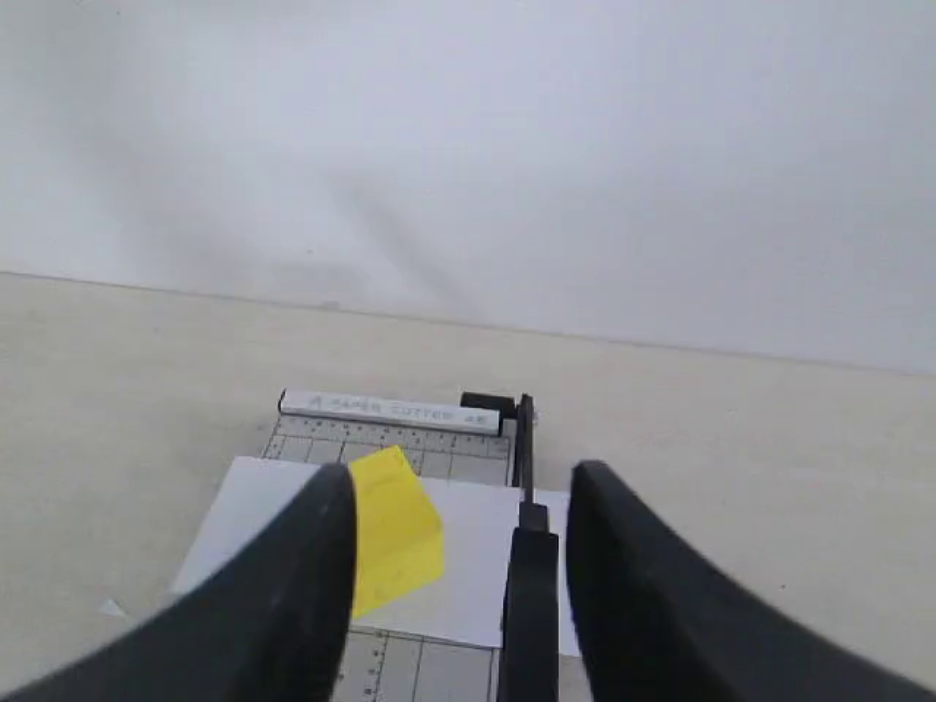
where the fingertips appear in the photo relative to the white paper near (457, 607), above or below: above
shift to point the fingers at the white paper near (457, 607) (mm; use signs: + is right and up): (-2, -233)
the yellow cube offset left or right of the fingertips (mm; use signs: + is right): -32
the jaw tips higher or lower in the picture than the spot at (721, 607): higher
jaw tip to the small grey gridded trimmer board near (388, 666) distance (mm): 323
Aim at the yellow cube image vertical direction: down
